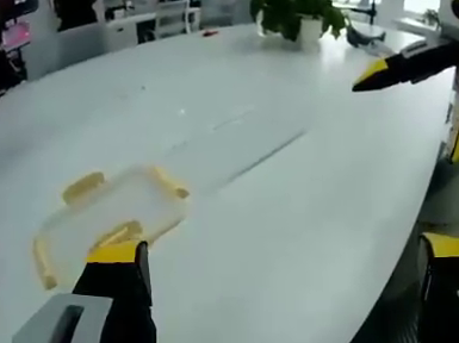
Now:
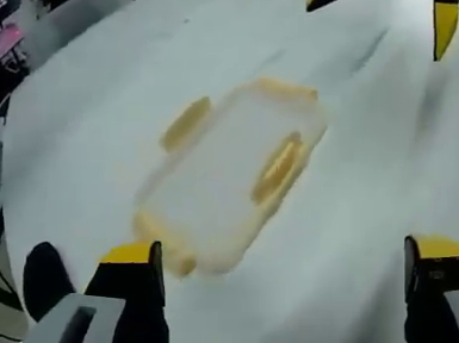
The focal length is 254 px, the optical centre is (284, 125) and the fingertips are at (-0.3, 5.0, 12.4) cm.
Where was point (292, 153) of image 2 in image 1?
[126, 234]
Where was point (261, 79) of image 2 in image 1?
[152, 166]
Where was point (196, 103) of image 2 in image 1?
[90, 174]
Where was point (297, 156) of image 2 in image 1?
[134, 237]
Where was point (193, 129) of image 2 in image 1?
[87, 193]
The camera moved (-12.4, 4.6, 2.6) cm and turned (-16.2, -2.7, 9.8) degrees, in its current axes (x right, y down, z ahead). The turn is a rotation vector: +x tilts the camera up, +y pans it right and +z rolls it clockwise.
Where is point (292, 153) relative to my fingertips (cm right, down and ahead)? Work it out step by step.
In image 1: (126, 234)
Lens distortion: too large to triangulate
Estimated depth ≈ 18.2 cm
Right of the camera = (x - centre x) · depth / focal length = (292 - 284) · 18.2 / 254 = 0.6 cm
Down from the camera = (y - centre y) · depth / focal length = (153 - 125) · 18.2 / 254 = 2.0 cm
Offset = (right, down, depth) - fingertips = (0.6, 2.0, 18.2) - (-0.3, 5.0, 12.4) = (0.9, -3.0, 5.8) cm
If I closed now, would that point be between the fingertips? no
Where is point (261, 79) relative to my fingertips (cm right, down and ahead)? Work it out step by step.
In image 1: (152, 166)
Lens distortion: too large to triangulate
Estimated depth ≈ 29.2 cm
Right of the camera = (x - centre x) · depth / focal length = (261 - 284) · 29.2 / 254 = -2.6 cm
Down from the camera = (y - centre y) · depth / focal length = (79 - 125) · 29.2 / 254 = -5.3 cm
Offset = (right, down, depth) - fingertips = (-2.6, -5.3, 29.2) - (-0.3, 5.0, 12.4) = (-2.3, -10.3, 16.8) cm
If I closed now, would that point be between the fingertips? no
